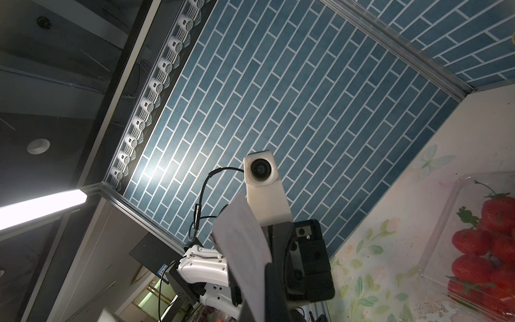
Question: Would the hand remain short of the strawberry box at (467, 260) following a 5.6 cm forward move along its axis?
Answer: Yes.

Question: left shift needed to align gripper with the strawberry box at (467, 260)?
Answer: No.

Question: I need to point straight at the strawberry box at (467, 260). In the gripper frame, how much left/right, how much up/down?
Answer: Right by 29.8 cm, then down by 14.1 cm.

